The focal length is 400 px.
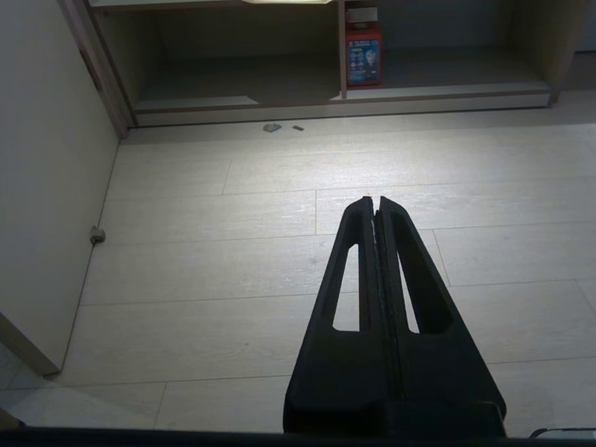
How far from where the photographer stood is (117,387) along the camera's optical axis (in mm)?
844

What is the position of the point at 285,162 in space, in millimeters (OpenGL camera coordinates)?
(-34, 202, -1343)

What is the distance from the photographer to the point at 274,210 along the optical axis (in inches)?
45.90

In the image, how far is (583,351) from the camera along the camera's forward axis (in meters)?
0.750

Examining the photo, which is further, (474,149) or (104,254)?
(474,149)

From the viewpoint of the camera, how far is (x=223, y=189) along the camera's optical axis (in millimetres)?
1263

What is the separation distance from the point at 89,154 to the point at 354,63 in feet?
3.112

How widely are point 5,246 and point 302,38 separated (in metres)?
1.437

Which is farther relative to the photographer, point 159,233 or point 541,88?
point 541,88

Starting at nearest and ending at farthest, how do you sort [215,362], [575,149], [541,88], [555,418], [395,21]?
[555,418] < [215,362] < [575,149] < [541,88] < [395,21]

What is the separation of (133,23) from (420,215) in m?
1.299

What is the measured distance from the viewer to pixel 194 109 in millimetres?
1544

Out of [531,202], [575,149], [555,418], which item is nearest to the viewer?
[555,418]

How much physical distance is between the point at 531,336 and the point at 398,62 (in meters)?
1.302

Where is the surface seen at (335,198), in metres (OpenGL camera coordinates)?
(0.114, 0.073, -1.177)

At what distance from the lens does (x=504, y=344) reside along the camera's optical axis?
30.91 inches

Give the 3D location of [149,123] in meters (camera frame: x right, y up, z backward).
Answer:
(-0.553, 0.377, -1.589)

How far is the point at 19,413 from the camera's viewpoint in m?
0.814

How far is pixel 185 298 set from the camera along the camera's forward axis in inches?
38.42

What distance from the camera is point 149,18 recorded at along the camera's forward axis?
1.714m

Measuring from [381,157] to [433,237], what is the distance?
1.290 ft

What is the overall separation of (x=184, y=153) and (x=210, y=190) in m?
0.255

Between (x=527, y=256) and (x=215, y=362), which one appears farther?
(x=527, y=256)
